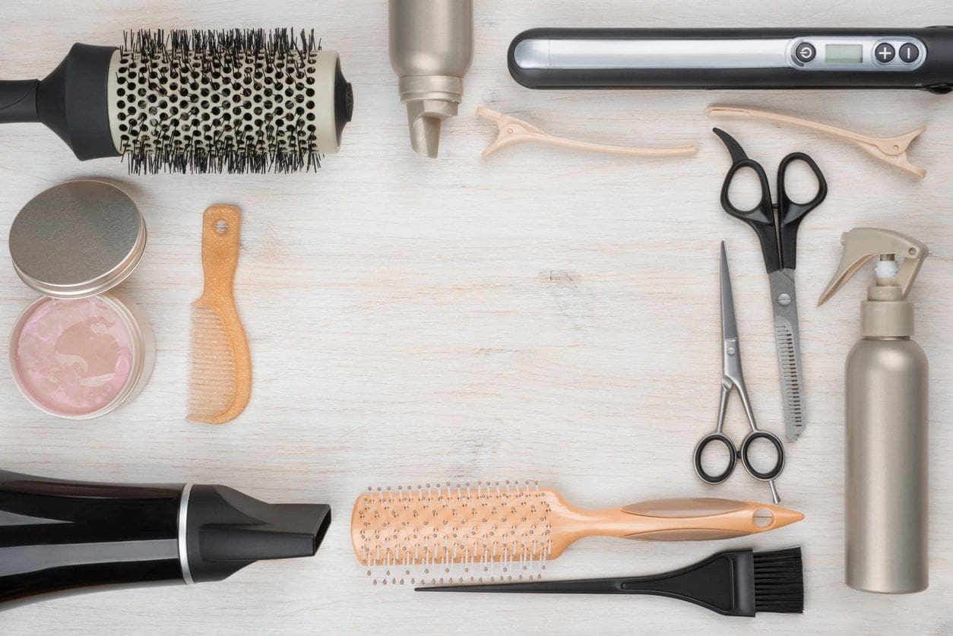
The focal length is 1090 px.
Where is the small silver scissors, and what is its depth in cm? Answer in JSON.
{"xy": [729, 384], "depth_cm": 60.4}
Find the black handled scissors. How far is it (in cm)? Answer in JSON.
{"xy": [780, 265], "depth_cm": 60.2}
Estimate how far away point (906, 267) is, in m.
0.587
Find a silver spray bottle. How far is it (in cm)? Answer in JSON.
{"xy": [884, 419], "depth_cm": 57.5}
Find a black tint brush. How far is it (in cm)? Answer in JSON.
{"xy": [691, 584], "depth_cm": 60.0}
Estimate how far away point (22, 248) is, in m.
0.574
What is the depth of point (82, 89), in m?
0.553
